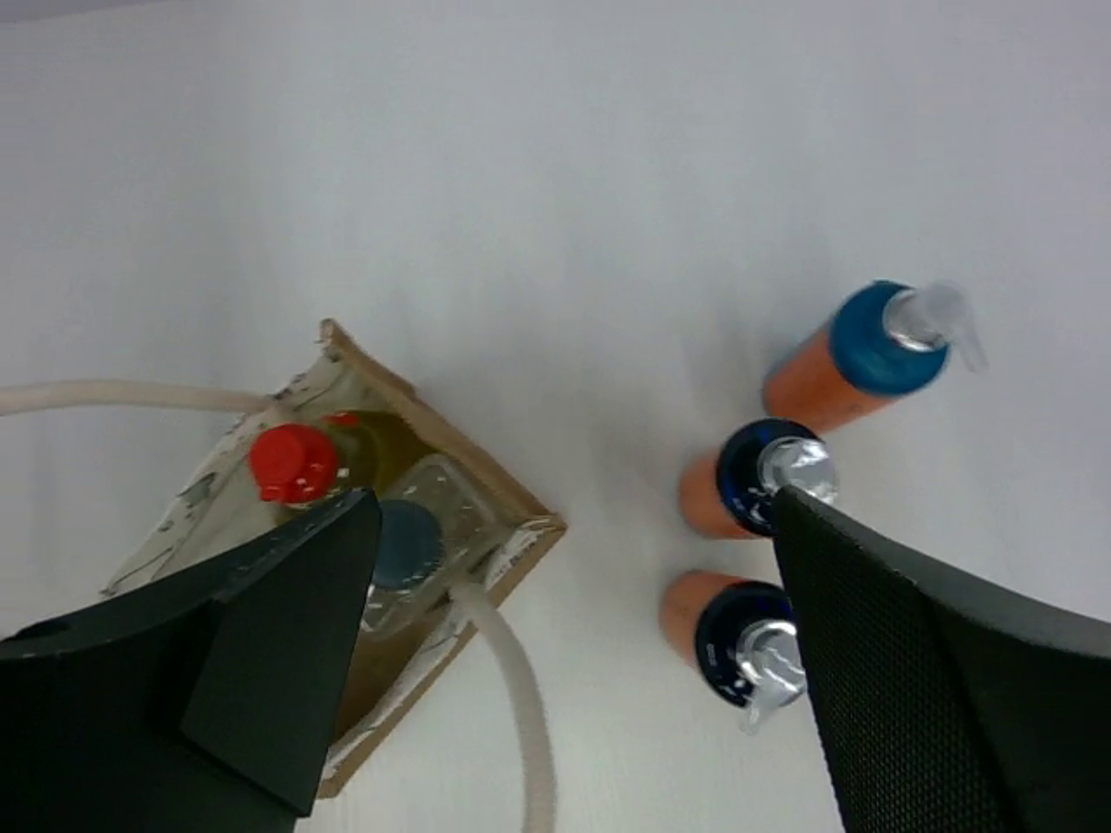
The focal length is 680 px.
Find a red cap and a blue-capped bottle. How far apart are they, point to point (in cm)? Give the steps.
Red cap: at (295, 459), depth ≈ 24.5 cm
Blue-capped bottle: at (886, 346), depth ≈ 30.5 cm
Gap in the image plane ≈ 24.7 cm
Depth gap = 30.5 - 24.5 = 6.0 cm
Total distance = sqrt(gap in the image plane^2 + depth gap^2) = sqrt(24.7^2 + 6.0^2) = 25.4 cm
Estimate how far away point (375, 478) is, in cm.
29.1
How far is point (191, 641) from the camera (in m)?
0.08
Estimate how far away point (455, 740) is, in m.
0.42
